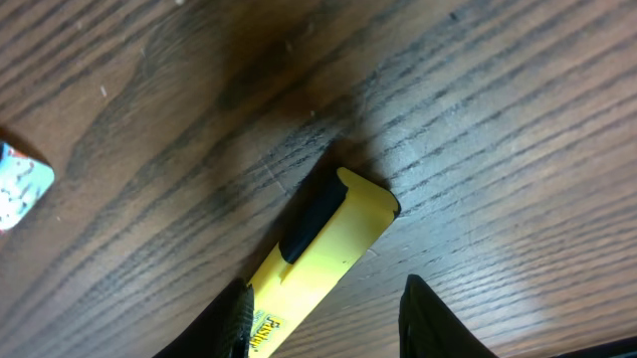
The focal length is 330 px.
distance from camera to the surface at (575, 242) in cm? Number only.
11.7
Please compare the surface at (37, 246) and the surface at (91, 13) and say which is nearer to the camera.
surface at (91, 13)
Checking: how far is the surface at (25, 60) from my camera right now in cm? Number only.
8.2
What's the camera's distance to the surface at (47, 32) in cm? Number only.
7.8
